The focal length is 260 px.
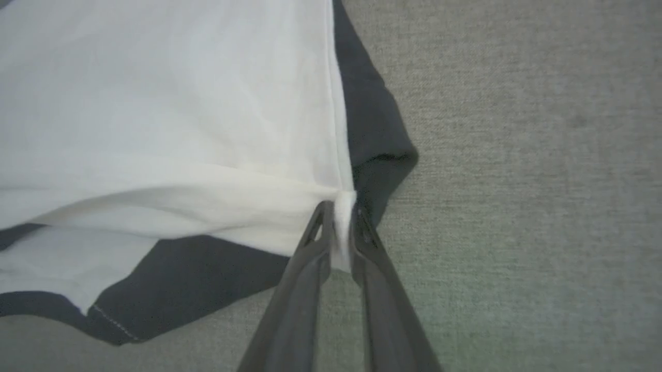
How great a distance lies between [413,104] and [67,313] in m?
0.21

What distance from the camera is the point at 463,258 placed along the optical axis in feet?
0.31

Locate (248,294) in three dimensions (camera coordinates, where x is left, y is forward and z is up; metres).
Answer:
(0.039, 0.118, -0.051)

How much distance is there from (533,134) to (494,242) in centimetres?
4.4

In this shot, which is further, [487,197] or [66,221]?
[66,221]

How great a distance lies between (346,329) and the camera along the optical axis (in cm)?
10.4

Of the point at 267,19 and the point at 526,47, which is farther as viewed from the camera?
the point at 267,19

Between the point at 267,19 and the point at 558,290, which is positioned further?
the point at 267,19

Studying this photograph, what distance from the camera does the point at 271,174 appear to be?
0.12 m

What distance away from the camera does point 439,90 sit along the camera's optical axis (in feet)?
0.34

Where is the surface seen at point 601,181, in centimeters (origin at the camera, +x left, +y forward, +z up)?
(-9.8, 8.9, 0.1)

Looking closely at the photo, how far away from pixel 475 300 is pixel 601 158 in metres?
0.07

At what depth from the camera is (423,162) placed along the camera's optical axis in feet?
0.34

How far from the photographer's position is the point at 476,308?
0.09 metres

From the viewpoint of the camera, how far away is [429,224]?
0.10 m

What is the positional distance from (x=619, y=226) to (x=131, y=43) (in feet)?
0.81

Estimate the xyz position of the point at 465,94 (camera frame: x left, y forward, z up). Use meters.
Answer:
(-0.054, 0.103, 0.037)

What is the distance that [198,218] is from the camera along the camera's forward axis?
0.400 ft

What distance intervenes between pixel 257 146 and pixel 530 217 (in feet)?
0.38

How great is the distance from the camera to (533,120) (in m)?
0.10

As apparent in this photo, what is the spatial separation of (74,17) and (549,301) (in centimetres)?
29.0
